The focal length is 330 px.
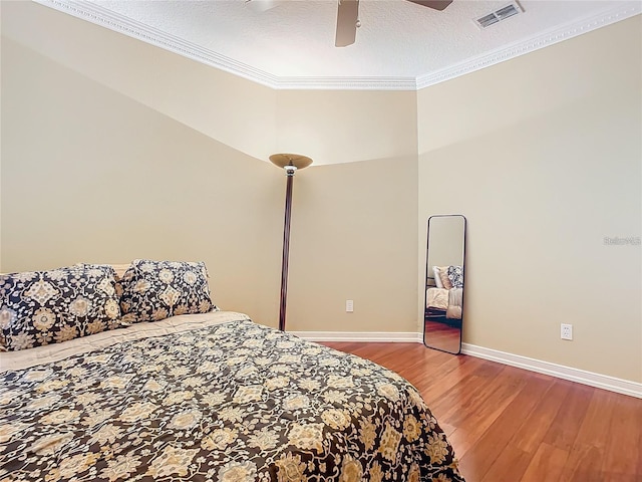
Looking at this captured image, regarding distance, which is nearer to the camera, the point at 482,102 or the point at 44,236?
the point at 44,236

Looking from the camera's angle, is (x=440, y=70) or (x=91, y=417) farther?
(x=440, y=70)

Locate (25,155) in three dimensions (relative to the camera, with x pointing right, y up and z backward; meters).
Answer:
(-1.88, 0.55, -2.08)

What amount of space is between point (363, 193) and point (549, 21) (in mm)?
1972

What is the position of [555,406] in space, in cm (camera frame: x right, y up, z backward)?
(148, -104, -207)

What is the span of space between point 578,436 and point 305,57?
336cm

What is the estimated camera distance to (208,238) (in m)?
2.88

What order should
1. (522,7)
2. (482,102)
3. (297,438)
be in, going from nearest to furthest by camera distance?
(297,438)
(522,7)
(482,102)

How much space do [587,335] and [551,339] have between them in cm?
23

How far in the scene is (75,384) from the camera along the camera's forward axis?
112cm

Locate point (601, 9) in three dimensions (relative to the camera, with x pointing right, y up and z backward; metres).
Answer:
(2.01, 1.66, -2.34)

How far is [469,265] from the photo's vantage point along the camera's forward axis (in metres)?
3.05

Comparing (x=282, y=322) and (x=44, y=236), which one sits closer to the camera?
(x=44, y=236)

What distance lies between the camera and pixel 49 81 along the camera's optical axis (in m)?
2.18

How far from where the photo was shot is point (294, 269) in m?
3.32

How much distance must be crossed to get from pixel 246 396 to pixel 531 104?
10.1 feet

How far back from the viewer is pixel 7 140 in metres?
2.03

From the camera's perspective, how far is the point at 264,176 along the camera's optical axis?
128 inches

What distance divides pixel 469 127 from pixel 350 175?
1.20m

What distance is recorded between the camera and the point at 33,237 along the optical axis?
2.09 metres

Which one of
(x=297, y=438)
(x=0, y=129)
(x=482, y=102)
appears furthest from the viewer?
(x=482, y=102)

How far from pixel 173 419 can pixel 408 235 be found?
286cm

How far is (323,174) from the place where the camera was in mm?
3354
